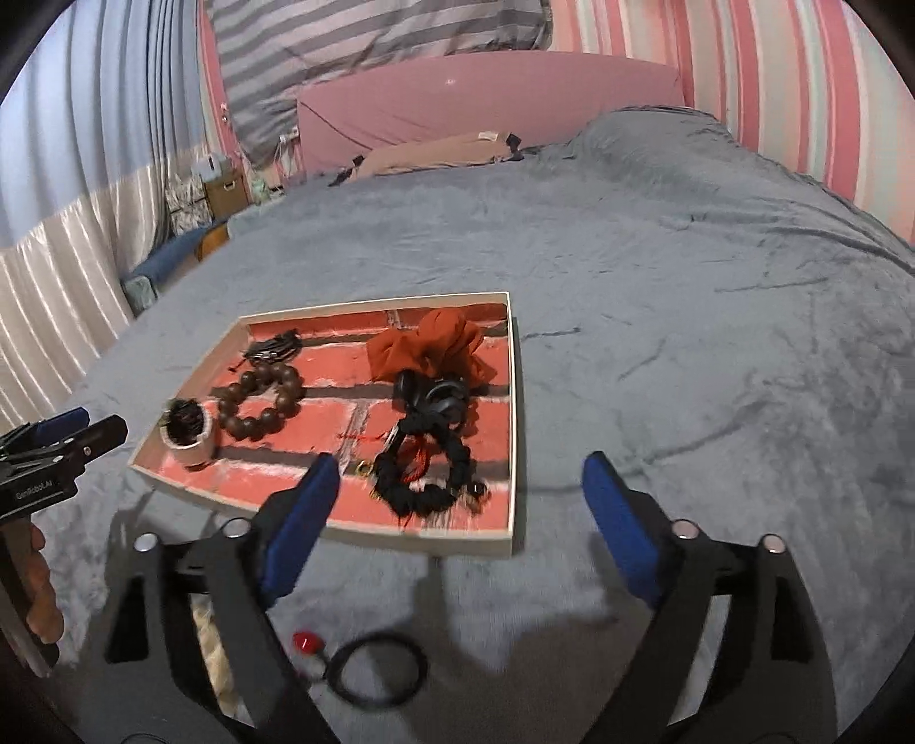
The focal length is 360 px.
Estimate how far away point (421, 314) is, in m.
0.358
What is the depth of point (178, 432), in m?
0.242
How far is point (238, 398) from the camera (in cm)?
29.8
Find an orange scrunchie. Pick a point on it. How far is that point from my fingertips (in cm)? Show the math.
Where the fingertips would meet: at (459, 462), depth ~ 12.9 cm
Orange scrunchie: at (446, 339), depth ~ 23.3 cm
Forward = object depth - fingertip depth = 23.3 - 12.9 = 10.4 cm
Right of the fingertips ~ -0.8 cm
Down from the fingertips ~ -5.3 cm
Total distance = sqrt(forward**2 + right**2 + down**2) = sqrt(10.4**2 + (-0.8)**2 + (-5.3)**2) = 11.7 cm
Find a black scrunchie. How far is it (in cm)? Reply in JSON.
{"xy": [433, 499], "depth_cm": 19.8}
